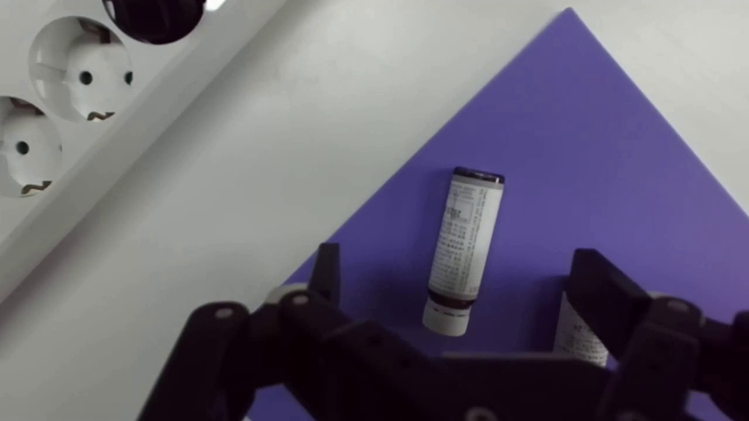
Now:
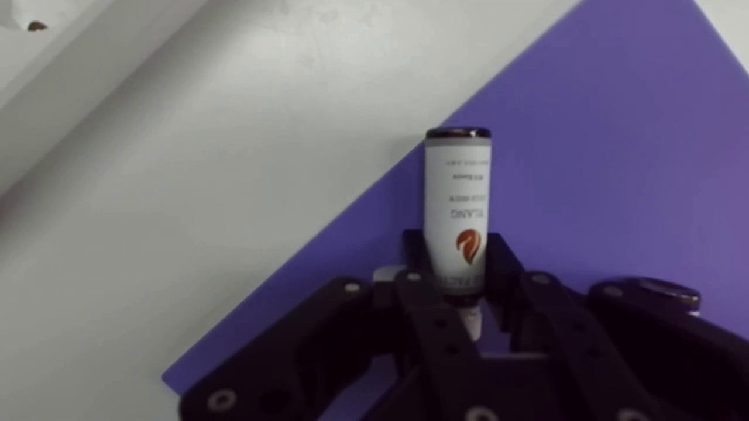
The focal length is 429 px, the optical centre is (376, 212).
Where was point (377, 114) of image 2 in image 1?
[356, 154]
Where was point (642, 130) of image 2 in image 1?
[570, 154]
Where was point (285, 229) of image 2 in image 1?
[289, 248]
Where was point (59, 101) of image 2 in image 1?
[111, 165]
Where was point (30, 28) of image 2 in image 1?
[91, 117]
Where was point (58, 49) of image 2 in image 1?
[112, 133]
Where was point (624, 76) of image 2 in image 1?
[553, 111]
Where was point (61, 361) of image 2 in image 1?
[122, 360]
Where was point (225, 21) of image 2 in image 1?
[231, 89]
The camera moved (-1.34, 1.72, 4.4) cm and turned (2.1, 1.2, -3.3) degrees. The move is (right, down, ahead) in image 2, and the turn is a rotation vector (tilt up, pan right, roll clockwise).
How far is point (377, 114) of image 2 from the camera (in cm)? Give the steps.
In image 1: (356, 154)
Lens distortion: small
Corrected for the turn = (356, 154) rotated by (-2.1, -1.2, 3.3) degrees = (350, 169)
Shift in y = 169 - 114 = 55 px
Pixels from centre = 169 - 212 = -43 px
Depth = (focal length · move down - pixels from centre · move ahead) / shift = (429 · 1.72 - (-43) · 4.4) / 55 = (737.88 - (-189.2)) / 55 = 927.08 / 55 = 16.9 cm
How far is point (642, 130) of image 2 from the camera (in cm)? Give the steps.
In image 1: (570, 154)
Lens distortion: small
Corrected for the turn = (570, 154) rotated by (-2.1, -1.2, 3.3) degrees = (561, 181)
Shift in x = 561 - 642 = -81 px
Pixels from centre = 561 - 376 = 185 px
Depth = (focal length · move right - pixels from centre · move ahead) / shift = (429 · (-1.34) - 185 · 4.4) / (-81) = (-574.86 - 814) / (-81) = -1388.86 / (-81) = 17.1 cm
